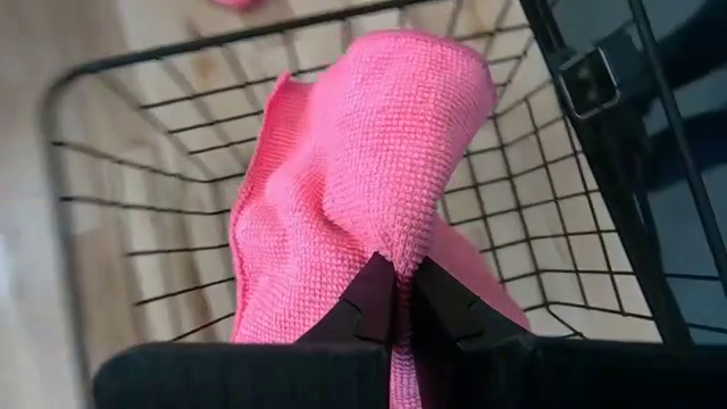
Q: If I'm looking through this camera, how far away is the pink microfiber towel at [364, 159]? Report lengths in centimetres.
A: Approximately 11.0 centimetres
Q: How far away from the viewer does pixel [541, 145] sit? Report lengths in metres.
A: Approximately 0.300 metres
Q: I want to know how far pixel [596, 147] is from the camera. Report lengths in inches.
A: Approximately 11.6 inches
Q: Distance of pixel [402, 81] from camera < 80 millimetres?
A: No
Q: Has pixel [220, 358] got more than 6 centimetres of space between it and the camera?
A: No
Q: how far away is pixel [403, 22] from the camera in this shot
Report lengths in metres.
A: Approximately 0.293 metres
